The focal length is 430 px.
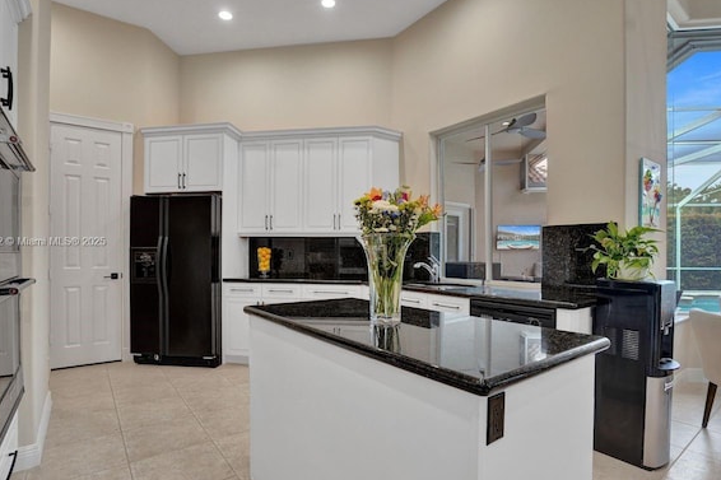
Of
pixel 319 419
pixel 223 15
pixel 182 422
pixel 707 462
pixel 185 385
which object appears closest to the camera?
pixel 319 419

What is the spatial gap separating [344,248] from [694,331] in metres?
3.23

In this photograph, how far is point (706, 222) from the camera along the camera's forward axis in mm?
3985

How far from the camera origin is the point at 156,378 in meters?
3.94

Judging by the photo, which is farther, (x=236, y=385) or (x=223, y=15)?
(x=223, y=15)

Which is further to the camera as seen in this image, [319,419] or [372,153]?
[372,153]

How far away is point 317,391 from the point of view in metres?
1.66

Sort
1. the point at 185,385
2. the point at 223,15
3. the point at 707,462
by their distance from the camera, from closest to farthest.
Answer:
the point at 707,462 → the point at 185,385 → the point at 223,15

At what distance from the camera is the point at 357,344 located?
1.43 meters

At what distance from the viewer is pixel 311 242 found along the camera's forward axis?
499cm

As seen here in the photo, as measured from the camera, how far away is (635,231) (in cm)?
258

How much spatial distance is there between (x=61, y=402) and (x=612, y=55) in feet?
15.9

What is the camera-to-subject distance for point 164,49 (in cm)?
503

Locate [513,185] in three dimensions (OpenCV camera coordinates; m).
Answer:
(1.37, -0.49, 3.83)

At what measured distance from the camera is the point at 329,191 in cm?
461

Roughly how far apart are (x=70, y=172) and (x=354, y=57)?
3.30 metres

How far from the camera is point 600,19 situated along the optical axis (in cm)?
303

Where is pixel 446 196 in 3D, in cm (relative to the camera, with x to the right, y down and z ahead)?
(90, -46, 450)

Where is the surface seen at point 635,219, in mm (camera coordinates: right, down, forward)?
(1868, -138, 2923)

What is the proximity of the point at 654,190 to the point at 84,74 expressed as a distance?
532 centimetres

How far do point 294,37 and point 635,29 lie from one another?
11.3 ft

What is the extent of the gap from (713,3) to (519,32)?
1646 millimetres

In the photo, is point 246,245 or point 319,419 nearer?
point 319,419
